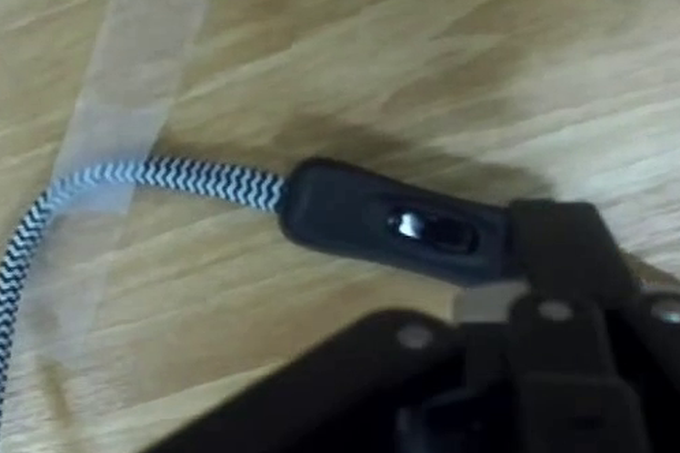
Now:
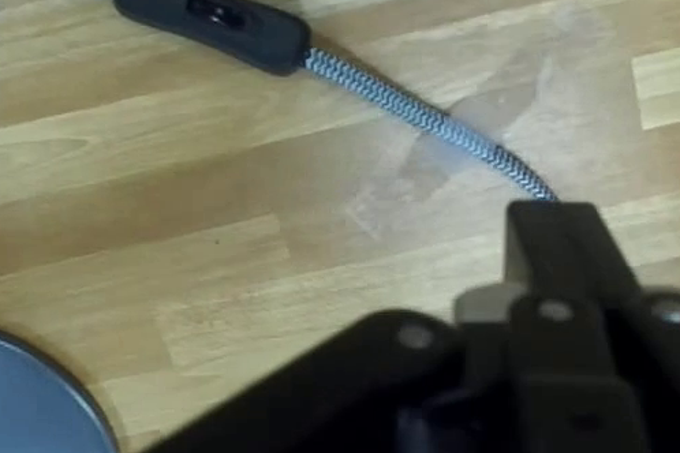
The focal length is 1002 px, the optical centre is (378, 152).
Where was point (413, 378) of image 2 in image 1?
on the gripper
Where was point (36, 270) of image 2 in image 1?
out of view
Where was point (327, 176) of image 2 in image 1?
hidden
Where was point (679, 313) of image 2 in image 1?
on the gripper
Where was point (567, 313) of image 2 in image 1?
on the gripper
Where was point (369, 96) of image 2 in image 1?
hidden
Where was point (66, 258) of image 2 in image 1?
out of view
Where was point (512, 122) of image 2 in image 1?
out of view
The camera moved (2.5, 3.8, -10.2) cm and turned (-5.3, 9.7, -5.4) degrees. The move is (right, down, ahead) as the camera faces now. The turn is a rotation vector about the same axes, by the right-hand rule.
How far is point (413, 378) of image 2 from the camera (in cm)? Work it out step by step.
In image 1: it moves with the camera, so can't triangulate
Depth by eye ~ 11.3 cm
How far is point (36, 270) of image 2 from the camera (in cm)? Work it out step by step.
In image 1: out of view, so can't triangulate
Depth by eye ~ 34.6 cm
